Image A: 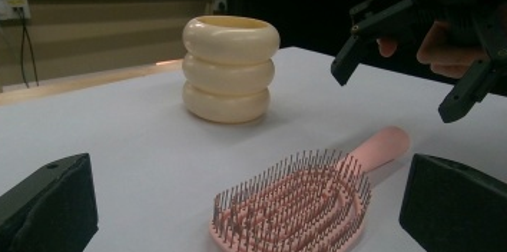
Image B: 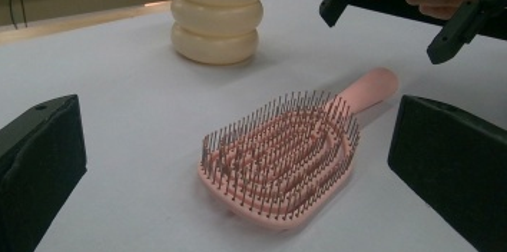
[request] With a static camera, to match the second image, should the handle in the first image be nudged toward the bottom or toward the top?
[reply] toward the top
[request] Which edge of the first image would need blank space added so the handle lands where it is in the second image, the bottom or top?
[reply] bottom
